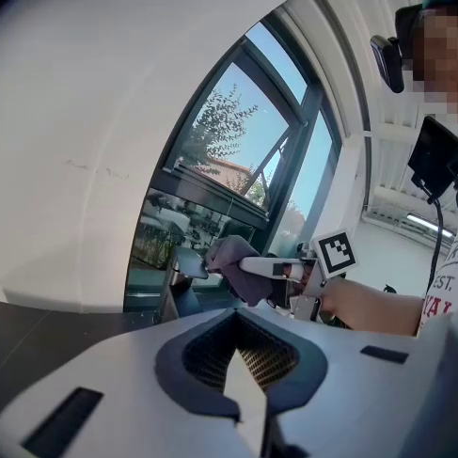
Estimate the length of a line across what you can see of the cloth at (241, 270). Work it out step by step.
True size: about 13.7 cm
Endpoints: (214, 243), (267, 296)
Apparent size = sqrt((267 - 214)^2 + (296 - 243)^2) = 75 px
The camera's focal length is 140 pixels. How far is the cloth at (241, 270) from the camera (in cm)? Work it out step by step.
Distance = focal length * true size / apparent size = 140 * 13.7 / 75 = 25.6 cm
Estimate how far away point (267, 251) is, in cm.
100.0
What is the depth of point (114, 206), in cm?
20.4
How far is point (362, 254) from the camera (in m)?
3.082
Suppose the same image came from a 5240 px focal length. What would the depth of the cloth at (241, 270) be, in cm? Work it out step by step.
Distance = focal length * true size / apparent size = 5240 * 13.7 / 75 = 957.2 cm
